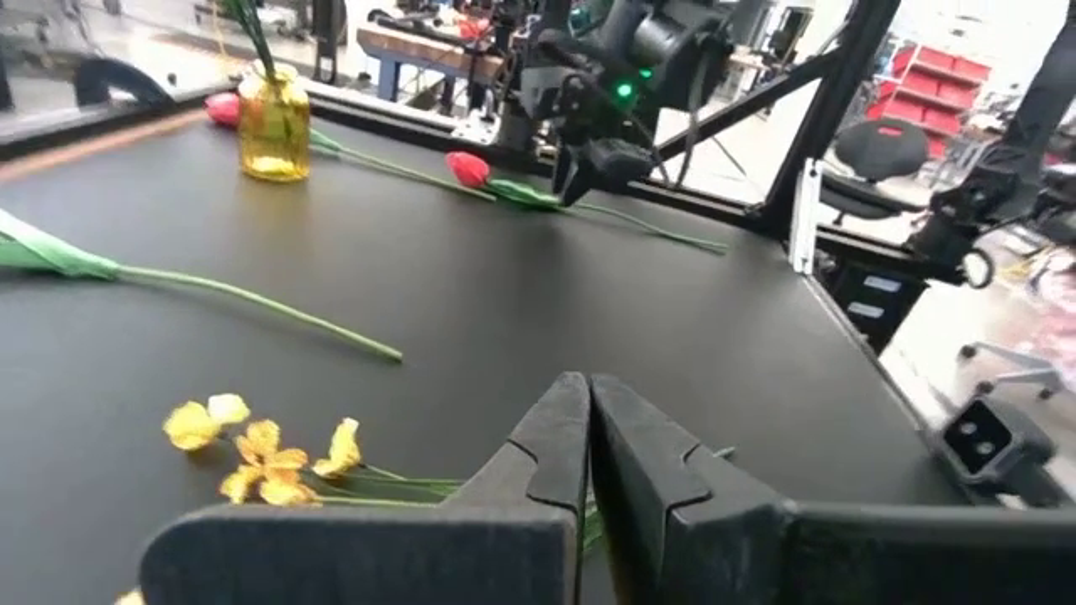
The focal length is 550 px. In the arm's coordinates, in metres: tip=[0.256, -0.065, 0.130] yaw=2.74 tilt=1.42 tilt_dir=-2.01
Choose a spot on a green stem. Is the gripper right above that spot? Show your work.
Green stem: pixel (137, 271)
Going straight down, the gripper lands: below the picture
Offset right in the picture ≈ -0.239 m
Offset up in the picture ≈ 0.220 m
Picture right, in the arm's axes = (cos(yaw), sin(yaw)) = (cos(2.74), sin(2.74)) = (-0.920, 0.391)
Picture up, in the arm's axes = (-sin(yaw), cos(yaw)) = (-0.391, -0.920)
Move = offset right * picture right + offset up * picture up = -0.239 * (-0.920, 0.391) + 0.220 * (-0.391, -0.920) = (0.134, -0.296) m
New position = tip + move = (0.256, -0.065) + (0.134, -0.296) = (0.390, -0.361) m
Distance to move = sqrt(0.134^2 + (-0.296)^2) = 0.325 m
Lined up (within 0.02 m)? 0.325 >= 0.02, so no
